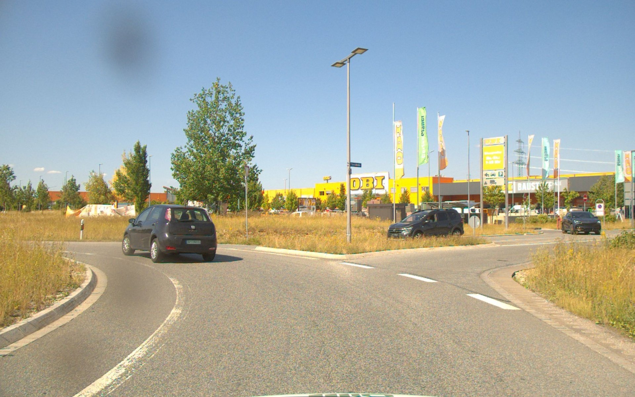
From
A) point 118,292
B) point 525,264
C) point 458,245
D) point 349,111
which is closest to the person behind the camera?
point 118,292

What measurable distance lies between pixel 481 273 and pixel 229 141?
3345cm

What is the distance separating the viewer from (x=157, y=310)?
7349mm

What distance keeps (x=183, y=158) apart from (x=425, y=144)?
63.7 ft

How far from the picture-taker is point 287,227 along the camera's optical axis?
31.1 meters

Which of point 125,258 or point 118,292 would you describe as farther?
point 125,258

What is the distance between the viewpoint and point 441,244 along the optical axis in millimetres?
22282

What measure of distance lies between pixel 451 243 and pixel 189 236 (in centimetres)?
1289

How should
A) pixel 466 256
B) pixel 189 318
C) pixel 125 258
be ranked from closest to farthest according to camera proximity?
pixel 189 318
pixel 125 258
pixel 466 256

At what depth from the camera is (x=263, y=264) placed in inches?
540

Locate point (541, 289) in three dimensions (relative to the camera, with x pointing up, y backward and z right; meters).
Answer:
(-1.67, -9.89, 4.06)

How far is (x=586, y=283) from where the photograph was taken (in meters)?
8.75

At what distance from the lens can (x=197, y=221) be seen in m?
14.0

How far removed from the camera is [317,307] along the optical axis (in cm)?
795

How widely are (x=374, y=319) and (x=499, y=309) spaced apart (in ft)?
6.87

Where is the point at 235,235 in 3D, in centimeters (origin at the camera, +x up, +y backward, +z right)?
(-206, -2883, -472)

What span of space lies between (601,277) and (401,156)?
31324 mm

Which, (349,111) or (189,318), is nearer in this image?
(189,318)

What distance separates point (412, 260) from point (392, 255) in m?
1.30

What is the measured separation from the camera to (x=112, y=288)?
30.9 ft

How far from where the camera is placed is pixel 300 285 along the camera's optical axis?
9.95 metres

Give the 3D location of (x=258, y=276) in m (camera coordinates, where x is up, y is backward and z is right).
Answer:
(-1.62, -11.21, -1.35)

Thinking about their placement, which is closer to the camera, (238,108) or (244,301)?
(244,301)
